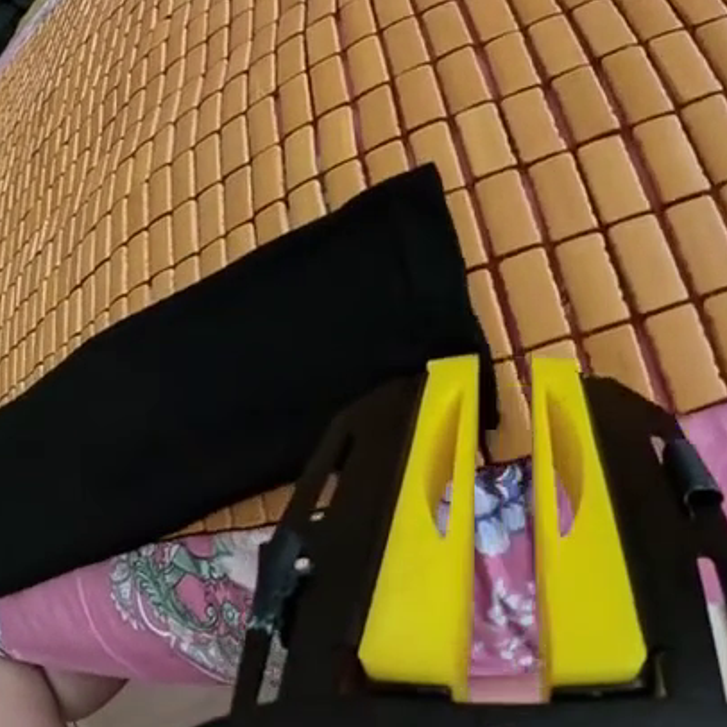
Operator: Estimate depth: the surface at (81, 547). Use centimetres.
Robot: around 34.3cm
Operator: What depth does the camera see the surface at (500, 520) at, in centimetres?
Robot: around 19.3cm
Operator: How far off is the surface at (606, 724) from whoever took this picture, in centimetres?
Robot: around 4.1cm
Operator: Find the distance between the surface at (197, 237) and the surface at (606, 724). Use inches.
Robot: around 12.6in
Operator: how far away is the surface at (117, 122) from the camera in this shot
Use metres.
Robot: around 0.410m
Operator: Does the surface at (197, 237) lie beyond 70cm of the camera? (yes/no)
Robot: no
